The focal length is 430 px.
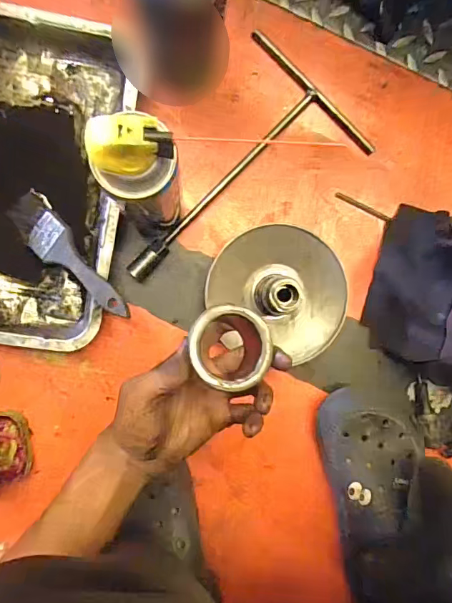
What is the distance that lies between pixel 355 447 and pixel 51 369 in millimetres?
360

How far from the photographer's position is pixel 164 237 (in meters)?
0.488

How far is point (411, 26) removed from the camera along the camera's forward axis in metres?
0.502

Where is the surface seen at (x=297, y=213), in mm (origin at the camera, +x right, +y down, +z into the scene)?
(85, -104, 510)

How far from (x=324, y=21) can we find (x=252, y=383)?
44.5 centimetres

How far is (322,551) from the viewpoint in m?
0.513

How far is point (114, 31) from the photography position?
0.461 m

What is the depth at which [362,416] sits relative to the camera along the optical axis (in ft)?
1.568

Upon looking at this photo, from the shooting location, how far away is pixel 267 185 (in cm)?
51.1

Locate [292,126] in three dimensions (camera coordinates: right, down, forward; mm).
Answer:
(77, -205, 505)

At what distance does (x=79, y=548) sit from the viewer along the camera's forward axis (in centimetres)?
31.5

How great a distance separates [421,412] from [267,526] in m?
0.231

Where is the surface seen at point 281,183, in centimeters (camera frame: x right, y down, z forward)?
(6.6, -13.9, 51.1)

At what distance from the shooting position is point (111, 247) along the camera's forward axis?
0.467 metres

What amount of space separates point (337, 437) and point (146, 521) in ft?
0.739

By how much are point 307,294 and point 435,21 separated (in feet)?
1.152

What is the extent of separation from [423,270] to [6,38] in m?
0.527

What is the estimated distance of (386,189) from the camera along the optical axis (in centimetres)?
51.6
